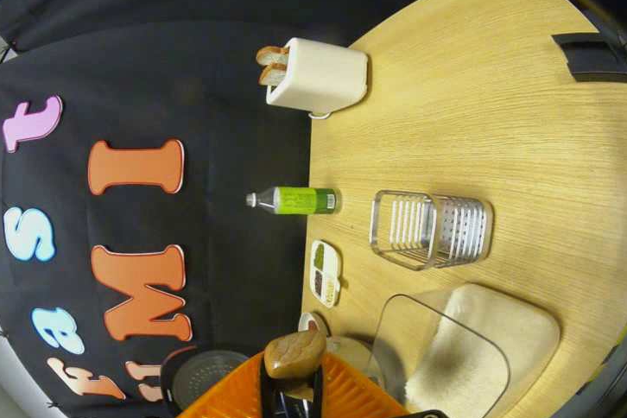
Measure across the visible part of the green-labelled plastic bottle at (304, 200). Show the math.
True size ≈ 19.5 cm
Opposite edges: (246, 199), (339, 202)
Size in the image = √((339 − 246)² + (202 − 199)²) = 93 px
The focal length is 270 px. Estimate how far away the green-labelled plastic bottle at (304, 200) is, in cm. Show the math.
Depth = focal length × true size ÷ size in the image = 270 × 19.5 ÷ 93 = 56.6 cm
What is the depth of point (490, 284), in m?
0.23
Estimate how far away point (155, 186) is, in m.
0.70
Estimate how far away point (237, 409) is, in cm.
8.2
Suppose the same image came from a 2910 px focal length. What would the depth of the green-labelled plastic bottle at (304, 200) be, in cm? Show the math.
Depth = focal length × true size ÷ size in the image = 2910 × 19.5 ÷ 93 = 610.2 cm
